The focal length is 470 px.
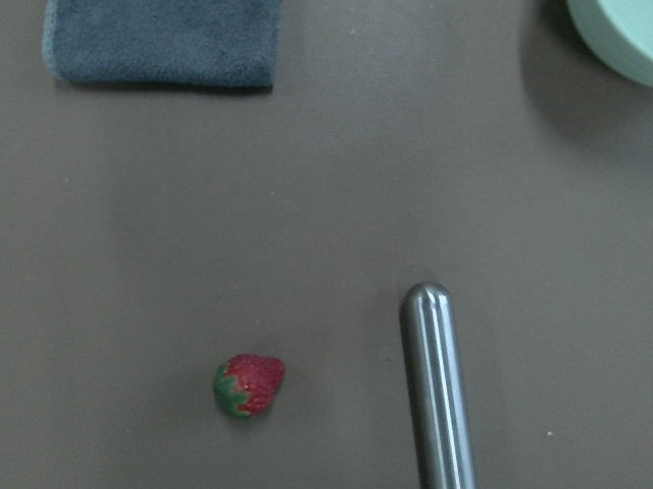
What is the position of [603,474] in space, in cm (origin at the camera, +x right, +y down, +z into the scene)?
(15.0, 12.6, 25.6)

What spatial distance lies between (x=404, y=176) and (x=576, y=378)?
0.477 ft

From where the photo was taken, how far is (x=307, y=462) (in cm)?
25.6

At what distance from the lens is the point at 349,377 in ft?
0.846

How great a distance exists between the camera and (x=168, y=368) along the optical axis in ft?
0.849

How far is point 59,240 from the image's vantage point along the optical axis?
261mm

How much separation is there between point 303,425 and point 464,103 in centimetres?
19.8

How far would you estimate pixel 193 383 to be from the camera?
258 mm

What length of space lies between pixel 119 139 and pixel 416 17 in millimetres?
179

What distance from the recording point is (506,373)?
25.8 cm

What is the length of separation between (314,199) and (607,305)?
0.171 m

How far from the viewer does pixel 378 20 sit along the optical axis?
263 millimetres

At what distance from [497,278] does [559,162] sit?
73 mm

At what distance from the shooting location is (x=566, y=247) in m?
0.260

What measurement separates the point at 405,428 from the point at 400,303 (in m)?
0.068

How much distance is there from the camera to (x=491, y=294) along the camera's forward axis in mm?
259

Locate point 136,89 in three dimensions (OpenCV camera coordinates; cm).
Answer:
(-10.7, -8.6, 26.3)

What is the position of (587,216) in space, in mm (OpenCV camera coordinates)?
(143, -15, 260)
